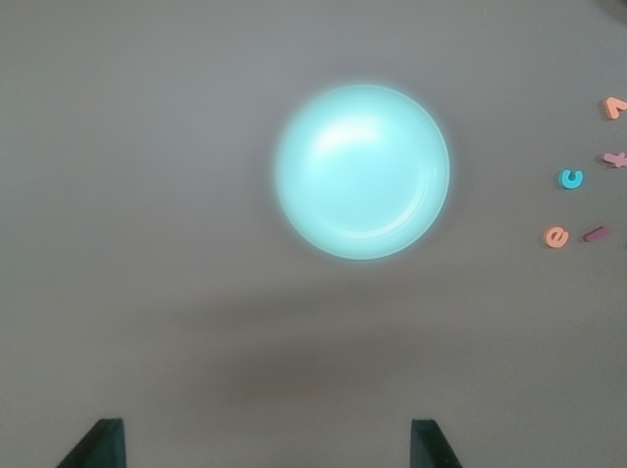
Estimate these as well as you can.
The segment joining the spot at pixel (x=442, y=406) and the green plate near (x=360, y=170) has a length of 31.4 cm.
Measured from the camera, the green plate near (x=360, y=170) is 57.2 cm away.
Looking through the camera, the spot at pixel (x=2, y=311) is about 58.1 cm away.
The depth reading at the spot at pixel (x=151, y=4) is 54.9 cm.
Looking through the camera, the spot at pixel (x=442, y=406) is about 61.0 cm away.
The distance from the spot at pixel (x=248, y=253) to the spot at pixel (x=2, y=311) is 31.4 cm.
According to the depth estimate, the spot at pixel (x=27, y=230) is 57.1 cm from the camera.
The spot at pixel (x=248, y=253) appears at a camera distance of 58.3 cm.
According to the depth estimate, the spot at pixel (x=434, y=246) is 59.0 cm from the camera.
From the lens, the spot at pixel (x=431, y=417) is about 61.1 cm away.
